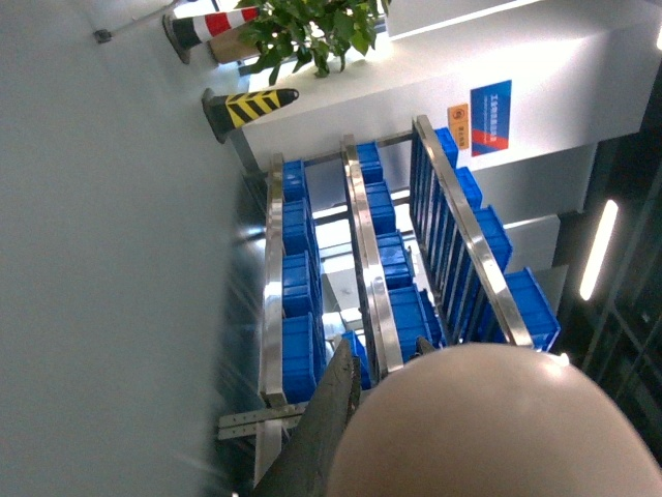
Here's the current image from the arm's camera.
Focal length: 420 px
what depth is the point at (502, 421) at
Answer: 7.0 centimeters
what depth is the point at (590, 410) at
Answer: 6.9 centimeters
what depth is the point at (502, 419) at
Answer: 7.0 centimeters
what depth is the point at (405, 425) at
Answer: 7.5 centimeters
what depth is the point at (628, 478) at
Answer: 6.5 centimeters
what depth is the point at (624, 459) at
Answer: 6.6 centimeters
